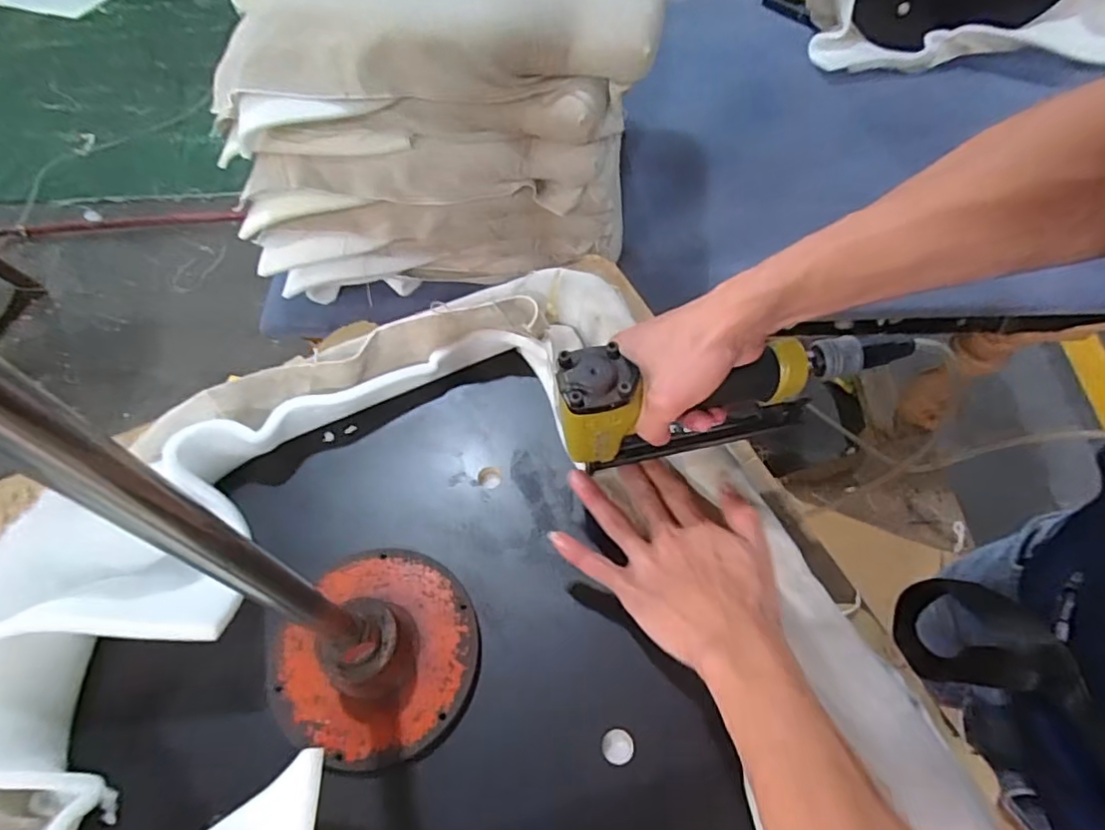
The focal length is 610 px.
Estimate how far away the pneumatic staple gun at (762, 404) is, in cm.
44.3
